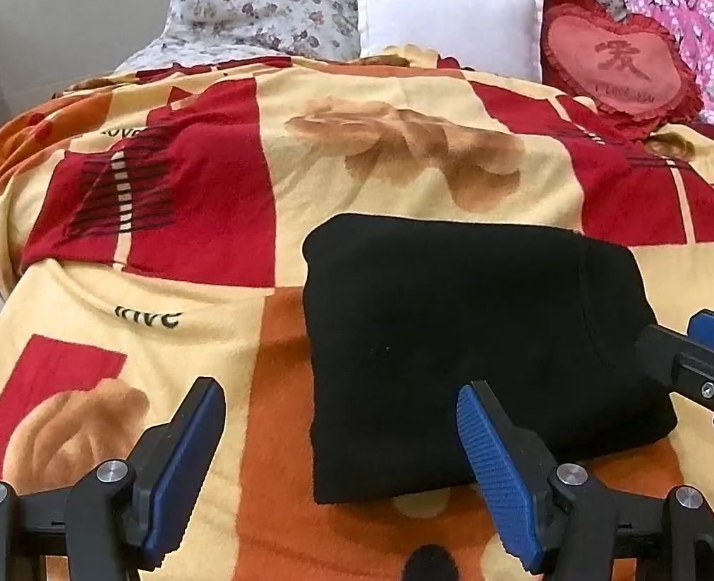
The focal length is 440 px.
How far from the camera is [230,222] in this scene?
32.4cm

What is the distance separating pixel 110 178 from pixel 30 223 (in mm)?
165

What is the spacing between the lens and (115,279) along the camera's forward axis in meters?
0.287

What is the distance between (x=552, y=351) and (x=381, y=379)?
0.094 m

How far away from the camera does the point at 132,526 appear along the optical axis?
0.063 meters

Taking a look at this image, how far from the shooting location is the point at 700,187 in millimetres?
334

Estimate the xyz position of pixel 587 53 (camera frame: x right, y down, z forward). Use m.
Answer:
(0.490, -0.493, 0.723)

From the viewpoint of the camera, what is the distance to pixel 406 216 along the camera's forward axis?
0.317 meters

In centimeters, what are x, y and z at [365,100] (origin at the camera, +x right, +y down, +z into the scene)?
(1.0, -19.3, 41.6)

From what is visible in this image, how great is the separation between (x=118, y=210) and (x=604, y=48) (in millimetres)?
944

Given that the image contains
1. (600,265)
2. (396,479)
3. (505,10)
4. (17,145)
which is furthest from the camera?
(505,10)

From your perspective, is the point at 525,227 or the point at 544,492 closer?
the point at 544,492

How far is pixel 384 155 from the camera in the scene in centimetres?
32.0

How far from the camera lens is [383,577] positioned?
165 mm

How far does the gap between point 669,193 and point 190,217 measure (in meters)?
0.430

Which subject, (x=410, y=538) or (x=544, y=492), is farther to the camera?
(x=410, y=538)

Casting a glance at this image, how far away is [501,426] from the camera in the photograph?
9.5 cm

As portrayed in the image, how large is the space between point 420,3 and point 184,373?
76.9 centimetres

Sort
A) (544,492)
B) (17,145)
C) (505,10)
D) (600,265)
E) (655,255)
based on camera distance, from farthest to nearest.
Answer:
(505,10)
(17,145)
(655,255)
(600,265)
(544,492)

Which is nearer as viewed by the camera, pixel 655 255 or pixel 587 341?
pixel 587 341

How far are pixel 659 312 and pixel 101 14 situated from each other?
1.454m

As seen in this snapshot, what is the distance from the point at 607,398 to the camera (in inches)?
7.32

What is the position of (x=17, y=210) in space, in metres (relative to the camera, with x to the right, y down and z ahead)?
(-0.381, -0.089, 0.376)
